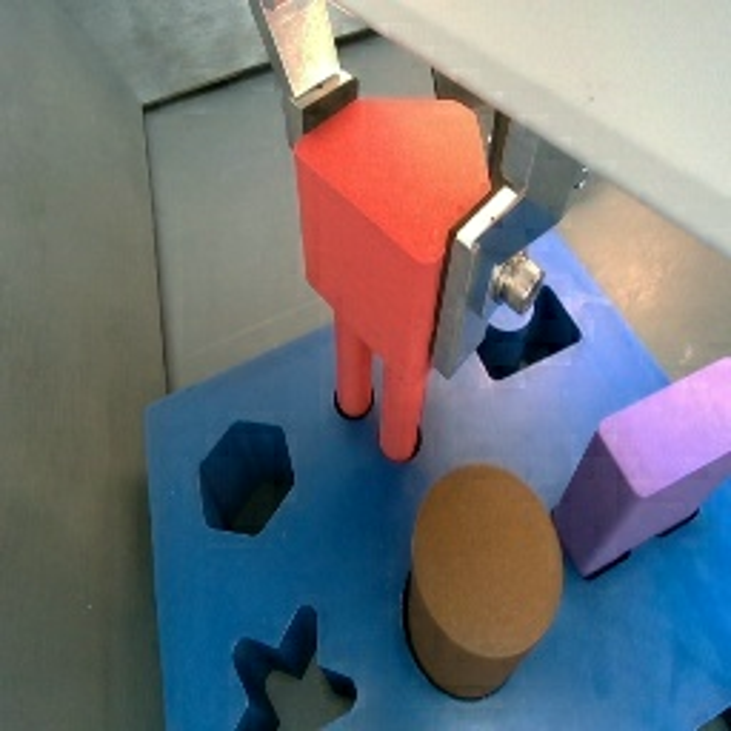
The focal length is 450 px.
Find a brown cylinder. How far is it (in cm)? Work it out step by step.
Location: (486, 583)
Edge pixels: (412, 575), (559, 590)
Apparent span = √((559 − 412)² + (590 − 575)²) = 148 px
Physical span ≈ 3.9 cm
Distance = focal length × physical span / apparent span = 450 × 3.9 / 148 = 11.9 cm
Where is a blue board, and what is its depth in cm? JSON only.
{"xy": [646, 643], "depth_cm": 15.4}
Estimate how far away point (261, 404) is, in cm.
21.2
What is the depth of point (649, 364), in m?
0.205
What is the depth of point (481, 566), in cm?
12.1
